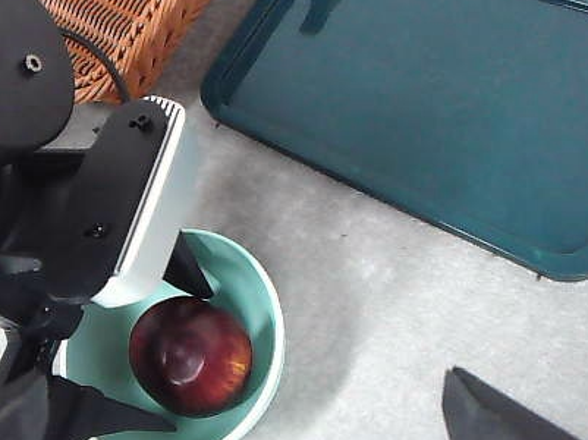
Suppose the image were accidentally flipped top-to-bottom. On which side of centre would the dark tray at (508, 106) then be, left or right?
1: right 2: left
1: right

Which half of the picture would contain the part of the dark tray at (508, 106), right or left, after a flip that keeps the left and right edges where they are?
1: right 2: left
1: right

